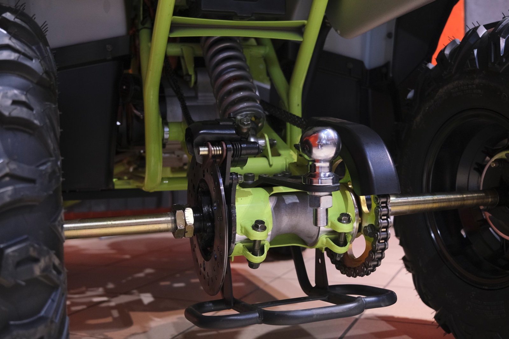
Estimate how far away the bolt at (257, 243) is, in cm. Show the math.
Opposite edges: (259, 219), (254, 268)
Real size: about 6.0 cm
Size in the image = sqrt((259 - 254)^2 + (268 - 219)^2) = 49 px
Focal length: about 550 px
Distance = focal length * real size / size in the image = 550 * 6.0 / 49 = 67.3 cm
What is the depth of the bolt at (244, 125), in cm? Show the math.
Opposite edges: (243, 116), (243, 137)
Real size: about 2.6 cm
Size in the image = 137 - 116 = 21 px
Distance = focal length * real size / size in the image = 550 * 2.6 / 21 = 68.1 cm
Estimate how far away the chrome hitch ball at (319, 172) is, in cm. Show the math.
Opposite edges: (319, 126), (319, 226)
Real size: about 12.2 cm
Size in the image = 226 - 126 = 100 px
Distance = focal length * real size / size in the image = 550 * 12.2 / 100 = 67.1 cm
